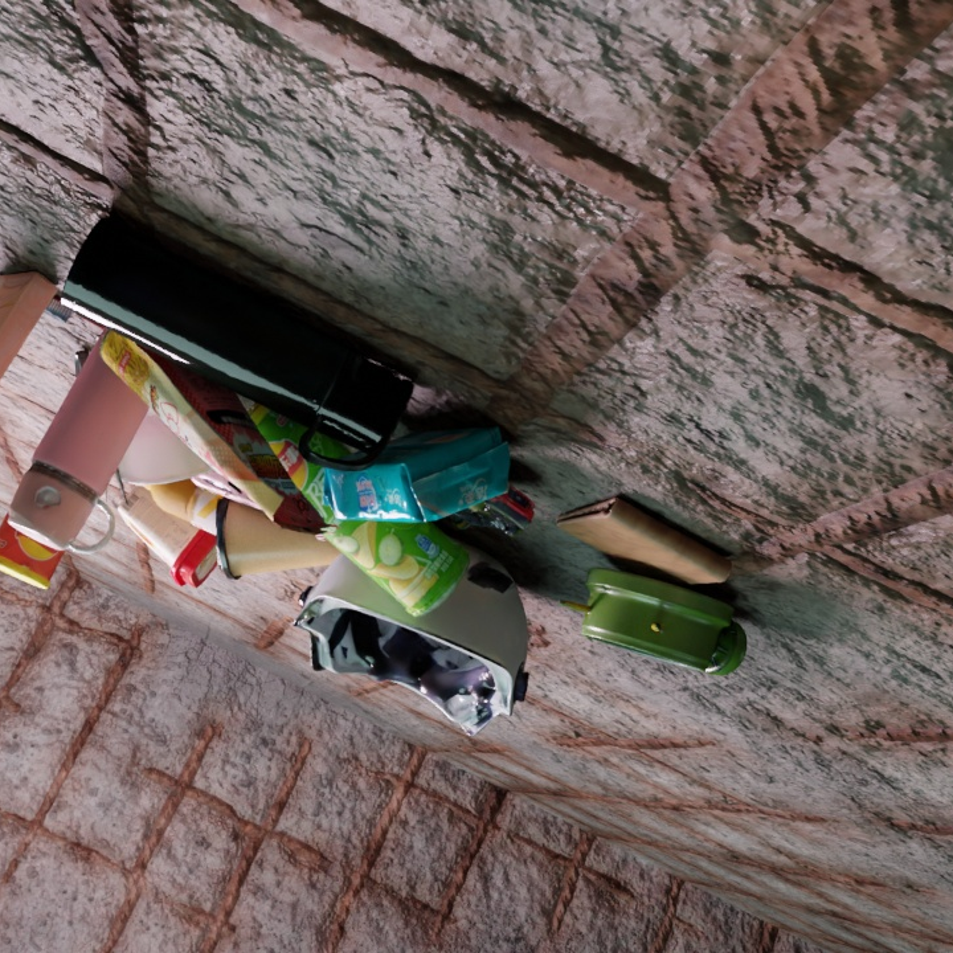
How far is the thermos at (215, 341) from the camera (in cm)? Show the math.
Edge pixels: (83, 243), (393, 435)
Real size across the view ≈ 25.0 cm
Size in pixels = √((393 − 83)² + (435 − 243)²) = 365 px
Focal length ≈ 1210 px
Depth = focal length × real size / size in pixels = 1210 × 25.0 / 365 = 82.9 cm
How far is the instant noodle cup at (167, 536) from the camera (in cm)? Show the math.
Edge pixels: (118, 507), (212, 572)
Real size across the view ≈ 13.9 cm
Size in pixels = √((212 − 118)² + (572 − 507)²) = 114 px
Depth = focal length × real size / size in pixels = 1210 × 13.9 / 114 = 147.5 cm
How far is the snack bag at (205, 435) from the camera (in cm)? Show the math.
Edge pixels: (114, 331), (317, 533)
Real size across the view ≈ 20.9 cm
Size in pixels = √((317 − 114)² + (533 − 331)²) = 286 px
Depth = focal length × real size / size in pixels = 1210 × 20.9 / 286 = 88.4 cm
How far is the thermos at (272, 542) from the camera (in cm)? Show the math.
Edge pixels: (216, 507), (336, 558)
Real size across the view ≈ 13.4 cm
Size in pixels = √((336 − 216)² + (558 − 507)²) = 130 px
Depth = focal length × real size / size in pixels = 1210 × 13.4 / 130 = 124.7 cm
